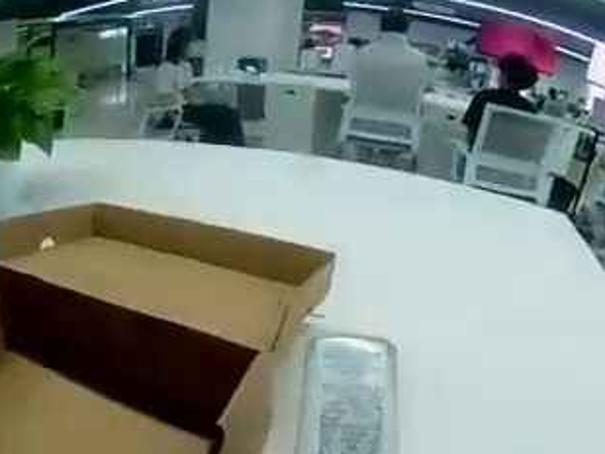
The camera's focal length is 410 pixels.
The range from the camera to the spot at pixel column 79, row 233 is 41.8 centimeters.
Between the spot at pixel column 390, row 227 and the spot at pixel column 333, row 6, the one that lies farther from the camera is the spot at pixel column 333, row 6.
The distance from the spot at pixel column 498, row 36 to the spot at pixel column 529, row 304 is 282.5 centimeters.
